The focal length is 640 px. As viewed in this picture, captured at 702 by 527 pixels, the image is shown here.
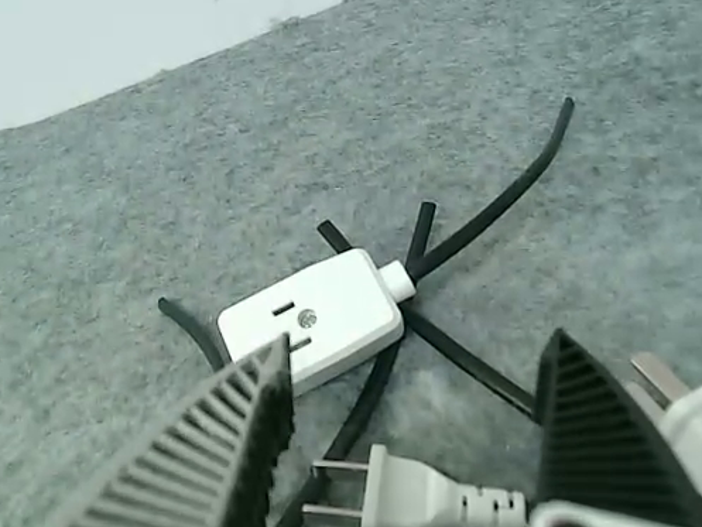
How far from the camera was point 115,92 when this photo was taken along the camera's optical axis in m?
0.385

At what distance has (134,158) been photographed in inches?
12.70

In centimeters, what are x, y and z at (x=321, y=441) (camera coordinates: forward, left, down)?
(18.4, 0.8, 5.1)

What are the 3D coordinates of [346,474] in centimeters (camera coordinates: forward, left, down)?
(16.9, 0.1, 5.5)

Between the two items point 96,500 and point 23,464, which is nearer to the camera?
point 96,500

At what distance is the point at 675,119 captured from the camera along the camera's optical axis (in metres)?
0.245

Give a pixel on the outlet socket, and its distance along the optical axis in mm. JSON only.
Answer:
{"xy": [312, 317], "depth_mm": 187}

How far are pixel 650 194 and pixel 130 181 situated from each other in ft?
0.750

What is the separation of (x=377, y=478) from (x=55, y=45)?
0.326 metres

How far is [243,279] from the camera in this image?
0.788ft

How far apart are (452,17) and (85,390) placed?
0.871 ft

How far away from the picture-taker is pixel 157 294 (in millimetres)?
246

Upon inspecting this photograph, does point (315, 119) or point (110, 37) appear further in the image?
point (110, 37)

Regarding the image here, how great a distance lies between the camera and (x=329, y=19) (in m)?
0.386

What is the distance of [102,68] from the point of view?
381 millimetres

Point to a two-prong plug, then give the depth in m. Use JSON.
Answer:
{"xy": [404, 502], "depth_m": 0.155}

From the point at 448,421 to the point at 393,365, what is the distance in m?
0.026

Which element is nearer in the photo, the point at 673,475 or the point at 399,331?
the point at 673,475

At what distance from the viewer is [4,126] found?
0.383 m
